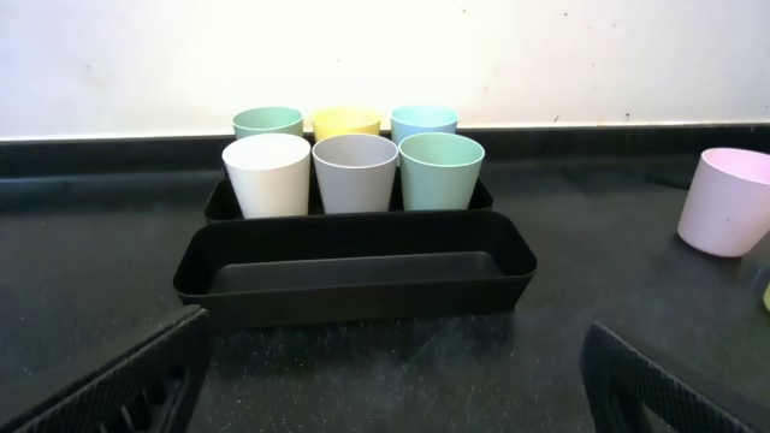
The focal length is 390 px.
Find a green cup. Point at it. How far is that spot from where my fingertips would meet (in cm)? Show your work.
Where the fingertips would meet: at (377, 361), depth ≈ 9.6 cm
Green cup: at (431, 181), depth ≈ 33.0 cm
Forward = object depth − fingertip depth = 33.0 − 9.6 = 23.4 cm
Right of the fingertips ≈ 4.6 cm
Down from the fingertips ≈ -6.7 cm
Straight-line distance = √(forward² + right² + down²) = √(23.4² + 4.6² + (-6.7)²) = 24.8 cm
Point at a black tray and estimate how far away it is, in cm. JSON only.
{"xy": [330, 268], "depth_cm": 33.8}
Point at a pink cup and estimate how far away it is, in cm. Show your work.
Position in the image: (726, 214)
Edges: (718, 255), (739, 149)
Apparent size = √((739 − 718)² + (255 − 149)²) = 108 px
Actual size ≈ 10.3 cm
Depth = focal length × actual size ÷ apparent size = 390 × 10.3 ÷ 108 = 37.2 cm
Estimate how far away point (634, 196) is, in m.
0.460
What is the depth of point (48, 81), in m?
0.431
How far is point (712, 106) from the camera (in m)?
0.523
